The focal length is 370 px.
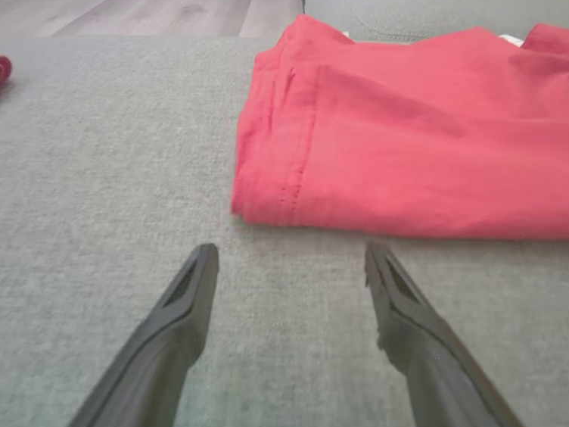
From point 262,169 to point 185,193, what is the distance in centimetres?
3.8

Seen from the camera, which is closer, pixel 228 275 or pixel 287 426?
pixel 287 426

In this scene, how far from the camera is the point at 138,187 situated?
0.530 feet

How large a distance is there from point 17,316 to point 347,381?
107 millimetres

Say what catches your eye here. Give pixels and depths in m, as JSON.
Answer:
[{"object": "red hem", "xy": [486, 147], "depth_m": 0.171}]

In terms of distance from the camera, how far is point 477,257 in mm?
136

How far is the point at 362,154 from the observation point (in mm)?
159

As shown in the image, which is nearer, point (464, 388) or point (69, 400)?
point (464, 388)

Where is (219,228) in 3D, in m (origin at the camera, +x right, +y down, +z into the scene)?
(-0.025, 0.006, 0.145)

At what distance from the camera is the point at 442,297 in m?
0.124

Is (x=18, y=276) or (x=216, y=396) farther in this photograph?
(x=18, y=276)

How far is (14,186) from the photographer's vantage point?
0.162 metres

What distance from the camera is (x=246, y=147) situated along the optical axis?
0.540ft

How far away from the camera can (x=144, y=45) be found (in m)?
0.308

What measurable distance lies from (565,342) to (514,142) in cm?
9.7

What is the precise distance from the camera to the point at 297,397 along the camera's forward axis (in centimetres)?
10.3

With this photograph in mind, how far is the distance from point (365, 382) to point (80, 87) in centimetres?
23.8

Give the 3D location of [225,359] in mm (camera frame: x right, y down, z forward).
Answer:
(-18, 44, 110)
